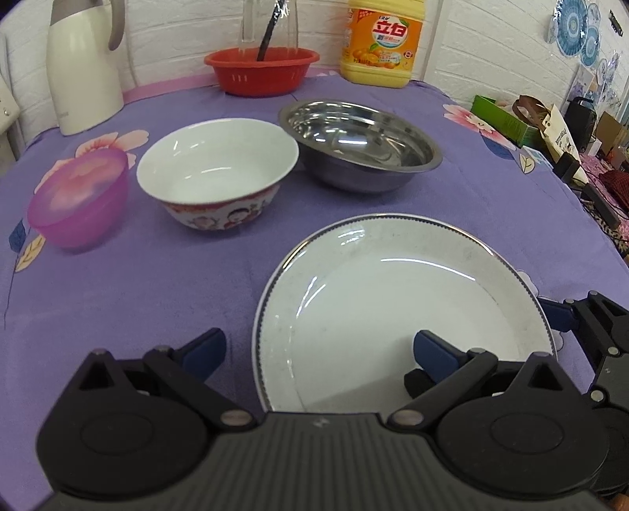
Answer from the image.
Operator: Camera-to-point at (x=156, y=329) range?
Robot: 150 millimeters
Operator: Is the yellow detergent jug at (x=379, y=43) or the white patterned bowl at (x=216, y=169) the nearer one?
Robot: the white patterned bowl
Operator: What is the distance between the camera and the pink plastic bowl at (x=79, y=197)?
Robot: 212 millimeters
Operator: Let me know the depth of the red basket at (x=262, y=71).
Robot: 342 millimeters
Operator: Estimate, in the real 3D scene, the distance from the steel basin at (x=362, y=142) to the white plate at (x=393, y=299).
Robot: 169 millimeters
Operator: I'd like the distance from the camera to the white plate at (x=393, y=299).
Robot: 174 millimeters
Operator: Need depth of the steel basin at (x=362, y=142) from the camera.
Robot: 269 millimeters
